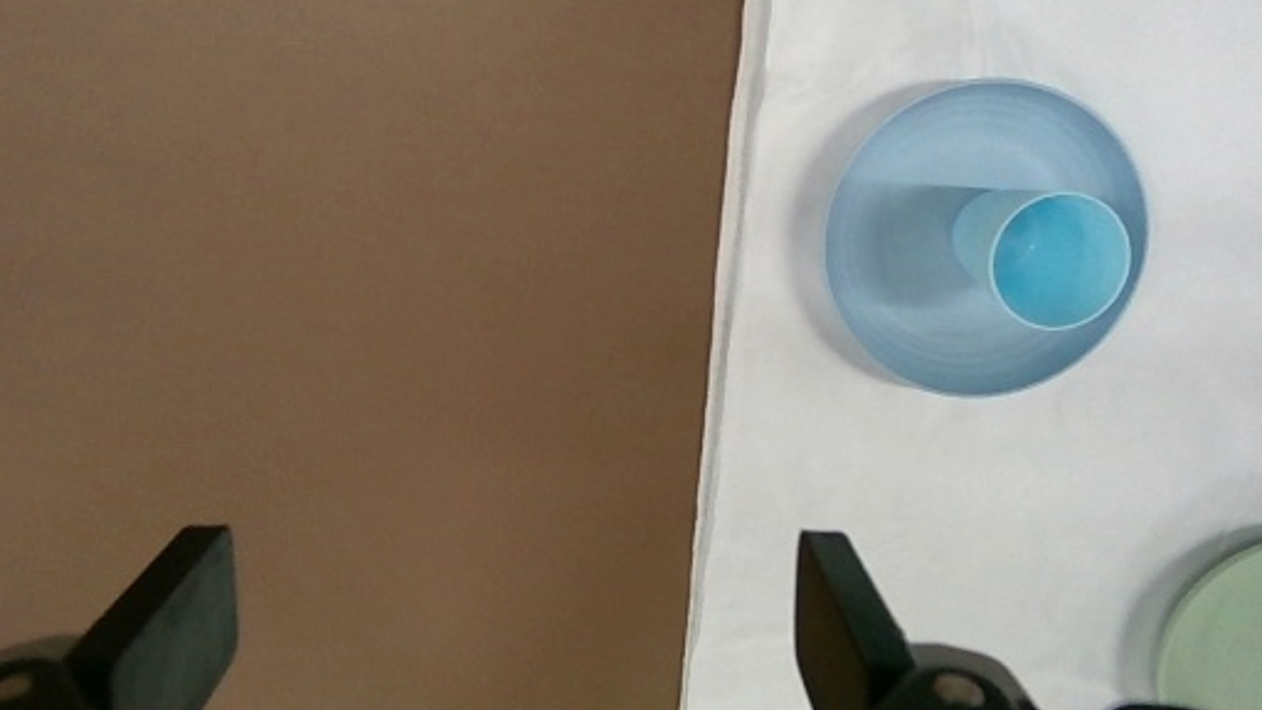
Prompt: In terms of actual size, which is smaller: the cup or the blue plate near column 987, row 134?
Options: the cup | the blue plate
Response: the cup

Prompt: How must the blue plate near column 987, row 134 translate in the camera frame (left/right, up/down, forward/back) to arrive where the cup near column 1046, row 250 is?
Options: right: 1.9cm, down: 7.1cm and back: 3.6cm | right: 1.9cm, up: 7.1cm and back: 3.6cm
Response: right: 1.9cm, down: 7.1cm and back: 3.6cm

